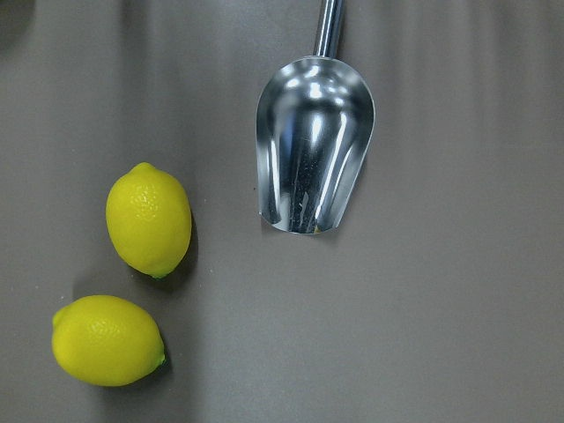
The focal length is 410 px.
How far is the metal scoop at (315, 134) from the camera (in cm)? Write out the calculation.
Real size ≈ 15.8 cm
Edges: (315, 46), (315, 233)
Apparent size = 233 − 46 = 187 px
Depth = focal length × real size / apparent size = 410 × 15.8 / 187 = 34.6 cm
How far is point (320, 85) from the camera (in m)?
0.33
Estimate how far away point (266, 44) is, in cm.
37.4
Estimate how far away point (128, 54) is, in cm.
37.1
